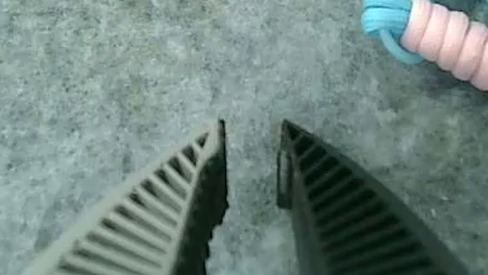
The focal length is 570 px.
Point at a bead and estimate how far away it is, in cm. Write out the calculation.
Location: (462, 43)
Edge pixels: (451, 73), (477, 22)
Span in the image = √((477 − 451)² + (73 − 22)²) = 57 px
Real span ≈ 1.4 cm
Distance = focal length × real span ÷ span in the image = 570 × 1.4 ÷ 57 = 14.0 cm
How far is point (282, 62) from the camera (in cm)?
15.7
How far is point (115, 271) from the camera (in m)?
0.09
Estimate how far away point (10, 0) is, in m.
0.17
